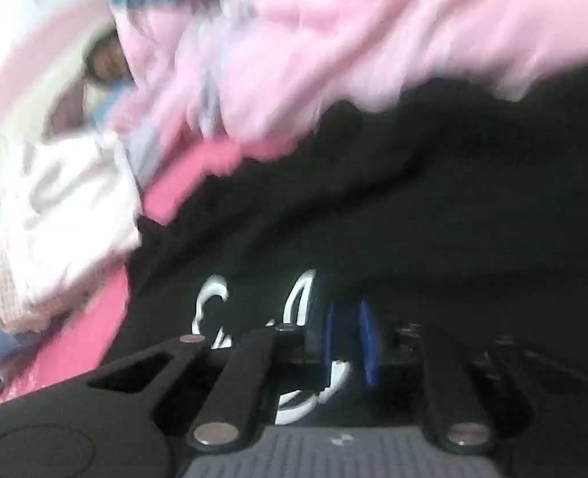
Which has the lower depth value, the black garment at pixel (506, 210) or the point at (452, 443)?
Looks like the point at (452, 443).

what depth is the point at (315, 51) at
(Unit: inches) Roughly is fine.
14 in.

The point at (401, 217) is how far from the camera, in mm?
I'd estimate 204 mm.

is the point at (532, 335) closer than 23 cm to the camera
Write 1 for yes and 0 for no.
1

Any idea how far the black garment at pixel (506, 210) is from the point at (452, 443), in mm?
My estimate is 127 mm.

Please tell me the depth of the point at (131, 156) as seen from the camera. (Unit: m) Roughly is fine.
Close to 0.66 m.

